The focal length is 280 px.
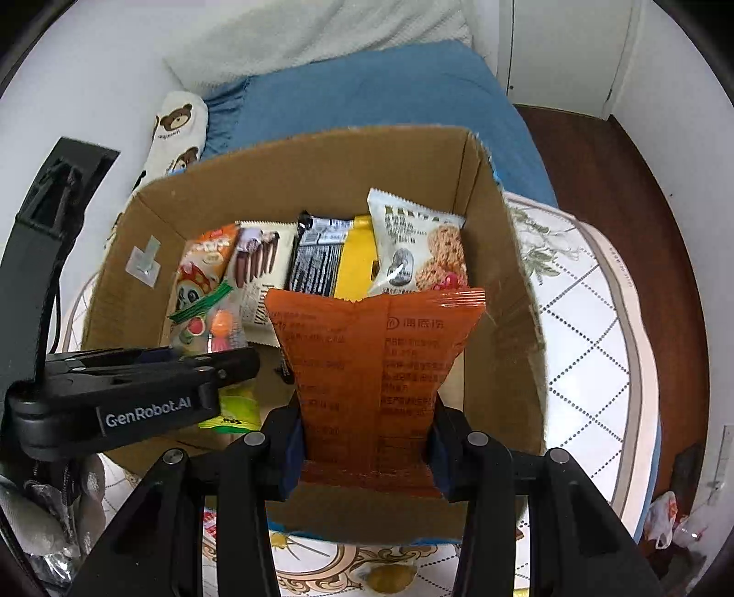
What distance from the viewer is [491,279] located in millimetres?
167

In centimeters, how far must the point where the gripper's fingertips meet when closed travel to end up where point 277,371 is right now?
12.3

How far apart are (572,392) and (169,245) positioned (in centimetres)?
44.0

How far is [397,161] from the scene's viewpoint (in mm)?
197

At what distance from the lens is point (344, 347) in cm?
8.4

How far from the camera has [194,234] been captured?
0.285 metres

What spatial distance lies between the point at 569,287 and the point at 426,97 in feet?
2.765

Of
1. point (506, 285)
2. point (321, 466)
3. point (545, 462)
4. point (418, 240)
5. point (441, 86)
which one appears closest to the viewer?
point (545, 462)

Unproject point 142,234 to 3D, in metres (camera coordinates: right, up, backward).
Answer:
(-0.240, 0.082, -0.225)

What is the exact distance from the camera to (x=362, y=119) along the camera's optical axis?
0.738 meters

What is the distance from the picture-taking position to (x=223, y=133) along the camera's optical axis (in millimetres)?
894

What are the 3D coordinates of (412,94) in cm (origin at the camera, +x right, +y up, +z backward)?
(15.5, 72.3, -73.0)

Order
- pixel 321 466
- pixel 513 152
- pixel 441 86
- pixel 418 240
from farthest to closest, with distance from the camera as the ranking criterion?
pixel 441 86
pixel 513 152
pixel 418 240
pixel 321 466

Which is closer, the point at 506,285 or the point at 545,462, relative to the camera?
the point at 545,462

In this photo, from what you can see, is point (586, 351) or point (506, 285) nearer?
point (506, 285)

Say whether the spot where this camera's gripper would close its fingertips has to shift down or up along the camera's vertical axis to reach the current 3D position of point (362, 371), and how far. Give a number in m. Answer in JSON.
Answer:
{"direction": "up", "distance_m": 0.018}

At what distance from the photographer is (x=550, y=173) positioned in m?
1.038

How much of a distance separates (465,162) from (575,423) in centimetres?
23.2

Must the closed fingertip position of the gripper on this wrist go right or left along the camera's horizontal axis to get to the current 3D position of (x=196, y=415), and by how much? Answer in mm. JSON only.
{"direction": "left", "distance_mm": 66}

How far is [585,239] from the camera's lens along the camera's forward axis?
0.251m

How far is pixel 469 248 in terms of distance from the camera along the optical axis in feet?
0.671

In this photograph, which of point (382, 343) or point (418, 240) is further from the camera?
point (418, 240)

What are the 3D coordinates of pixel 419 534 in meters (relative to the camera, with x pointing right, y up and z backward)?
(0.023, -0.096, -0.092)

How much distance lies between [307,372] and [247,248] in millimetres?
196

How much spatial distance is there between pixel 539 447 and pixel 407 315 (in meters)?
0.091

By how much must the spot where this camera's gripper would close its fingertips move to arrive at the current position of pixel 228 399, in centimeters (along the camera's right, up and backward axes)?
(-8.4, -1.7, -2.1)
